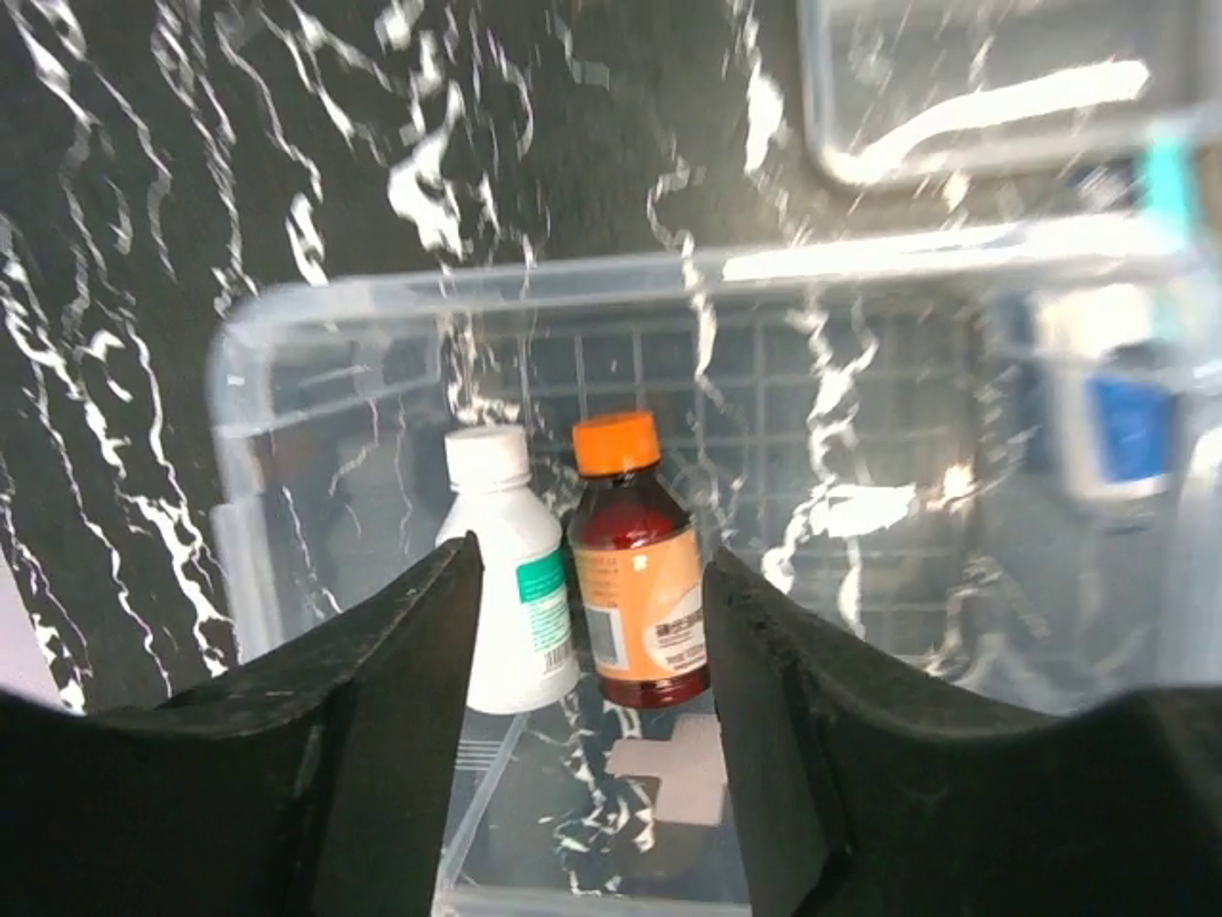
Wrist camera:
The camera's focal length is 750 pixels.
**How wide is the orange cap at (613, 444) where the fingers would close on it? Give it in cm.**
Approx. 1.9 cm.

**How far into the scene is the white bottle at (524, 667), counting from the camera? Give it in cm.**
Approx. 26.4 cm.

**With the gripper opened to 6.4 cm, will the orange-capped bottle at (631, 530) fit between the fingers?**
Yes.

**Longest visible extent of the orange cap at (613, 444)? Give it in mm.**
Approx. 28 mm.

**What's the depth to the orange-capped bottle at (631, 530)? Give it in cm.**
Approx. 24.8 cm.

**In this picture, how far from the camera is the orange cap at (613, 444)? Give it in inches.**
Approx. 9.8 in.

